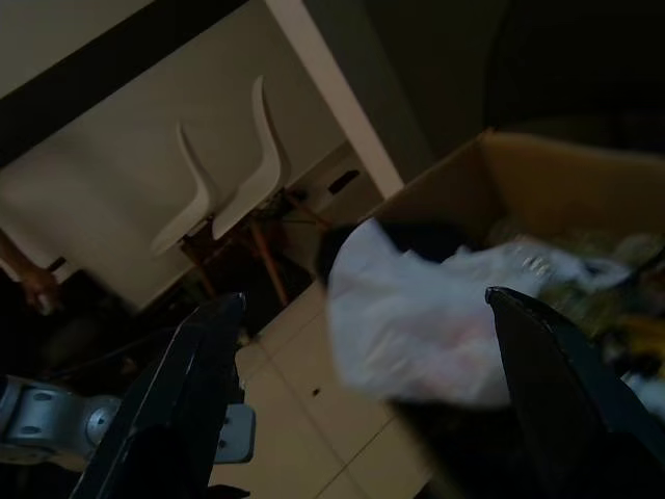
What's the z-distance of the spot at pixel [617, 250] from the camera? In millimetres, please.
377
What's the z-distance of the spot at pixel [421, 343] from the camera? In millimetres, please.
303
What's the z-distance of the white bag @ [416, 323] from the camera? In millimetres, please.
313
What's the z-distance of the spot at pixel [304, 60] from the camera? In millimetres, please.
1027
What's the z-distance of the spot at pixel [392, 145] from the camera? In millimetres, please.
1017
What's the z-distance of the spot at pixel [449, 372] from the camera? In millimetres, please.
288
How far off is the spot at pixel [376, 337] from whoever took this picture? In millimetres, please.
315
